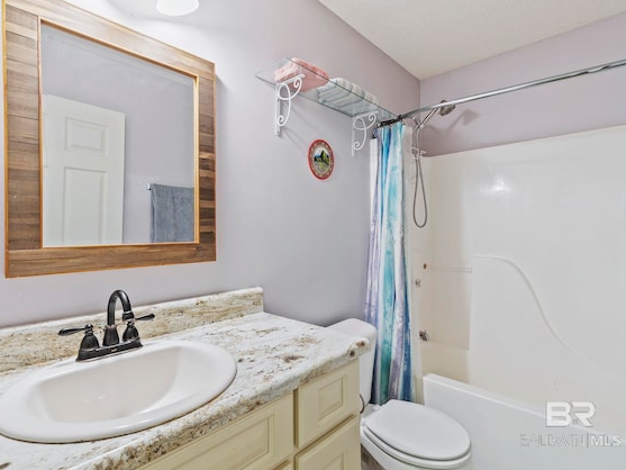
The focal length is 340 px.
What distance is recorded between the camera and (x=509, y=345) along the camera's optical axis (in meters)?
2.13

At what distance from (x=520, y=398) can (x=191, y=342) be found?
6.69 feet

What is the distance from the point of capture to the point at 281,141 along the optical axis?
1.55 metres

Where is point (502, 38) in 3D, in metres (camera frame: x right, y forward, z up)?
(1.16, 2.13, 1.21)

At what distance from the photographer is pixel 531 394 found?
204 cm

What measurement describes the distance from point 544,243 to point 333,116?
1.47 meters

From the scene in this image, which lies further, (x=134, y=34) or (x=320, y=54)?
(x=320, y=54)

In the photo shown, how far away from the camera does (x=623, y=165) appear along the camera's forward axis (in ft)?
6.08

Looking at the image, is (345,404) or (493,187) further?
(493,187)

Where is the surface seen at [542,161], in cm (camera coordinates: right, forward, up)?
(137, 209, 44)

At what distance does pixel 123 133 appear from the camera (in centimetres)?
107

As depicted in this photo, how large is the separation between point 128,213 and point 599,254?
2.33m

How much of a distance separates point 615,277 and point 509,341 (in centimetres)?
64

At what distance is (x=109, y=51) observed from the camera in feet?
3.37

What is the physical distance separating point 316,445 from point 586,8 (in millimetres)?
2491

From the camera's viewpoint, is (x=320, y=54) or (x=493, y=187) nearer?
(x=320, y=54)

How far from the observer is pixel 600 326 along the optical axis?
6.25ft

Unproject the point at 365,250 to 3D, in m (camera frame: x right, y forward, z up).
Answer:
(0.31, 2.05, -0.09)

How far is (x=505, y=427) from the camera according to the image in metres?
1.69

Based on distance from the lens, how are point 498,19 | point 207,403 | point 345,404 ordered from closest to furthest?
1. point 207,403
2. point 345,404
3. point 498,19

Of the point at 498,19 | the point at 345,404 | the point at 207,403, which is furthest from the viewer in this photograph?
the point at 498,19

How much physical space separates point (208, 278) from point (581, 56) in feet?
8.06

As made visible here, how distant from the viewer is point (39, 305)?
2.93 feet
